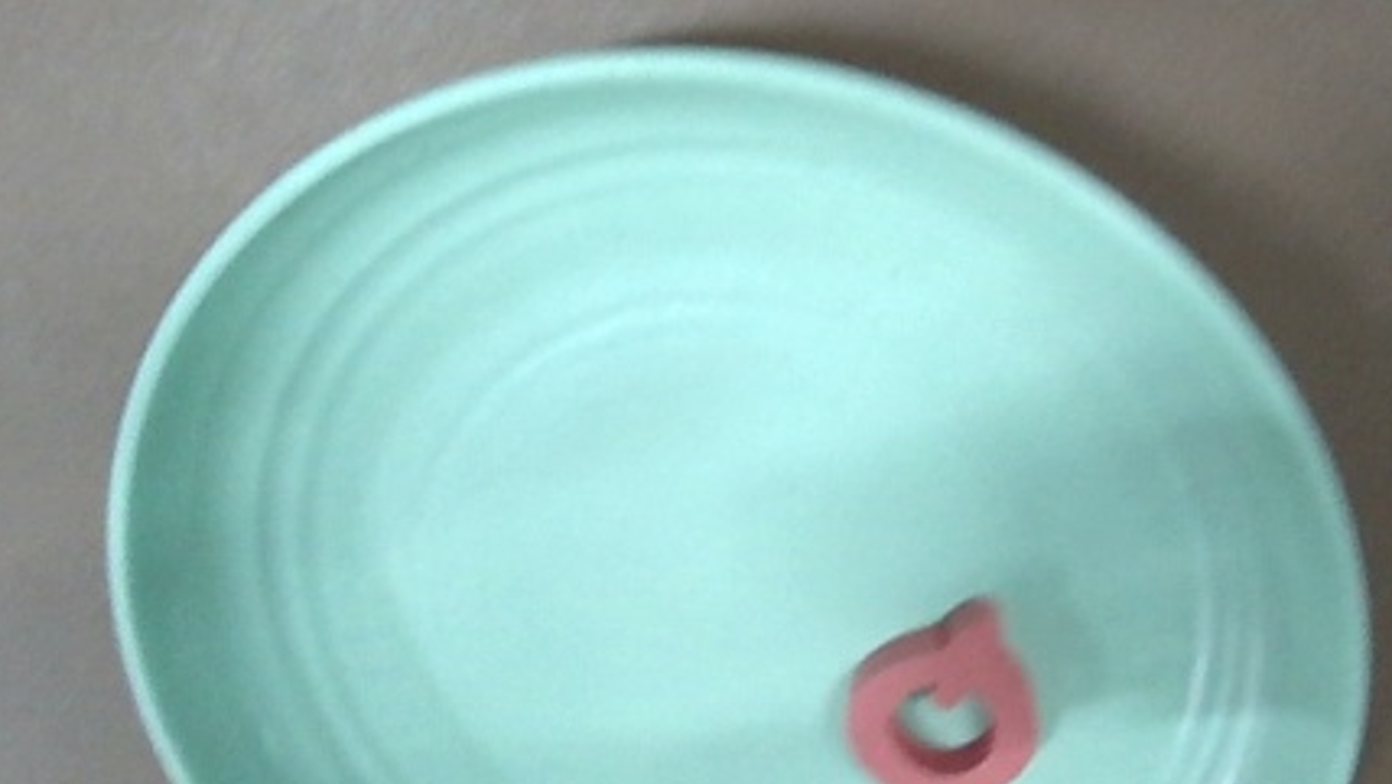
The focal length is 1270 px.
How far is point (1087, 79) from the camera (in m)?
0.183
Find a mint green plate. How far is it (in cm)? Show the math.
Position in the image: (629, 382)
Edges: (111, 526), (1356, 554)
Size in the image = sqrt((1356 - 111)^2 + (554 - 526)^2) = 1245 px
True size: about 19.0 cm
Distance = focal length * true size / size in the image = 1270 * 19.0 / 1245 = 19.4 cm
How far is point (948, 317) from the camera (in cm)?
19.5
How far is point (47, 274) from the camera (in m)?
0.210
